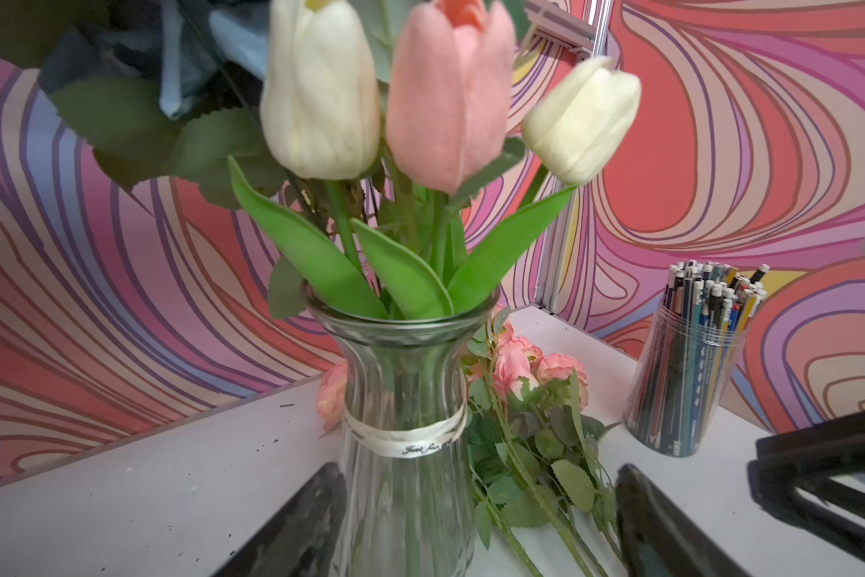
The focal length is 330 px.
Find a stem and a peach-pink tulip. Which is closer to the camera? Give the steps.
Stem: at (335, 193), depth ≈ 11.2 cm
Peach-pink tulip: at (451, 75), depth ≈ 7.6 cm
Depths: 7.6 < 11.2
Closer to the camera: peach-pink tulip
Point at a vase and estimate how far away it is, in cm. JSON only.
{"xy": [405, 543], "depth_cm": 20.6}
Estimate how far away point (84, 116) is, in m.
0.10
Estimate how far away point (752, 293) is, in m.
0.30
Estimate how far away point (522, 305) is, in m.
0.72
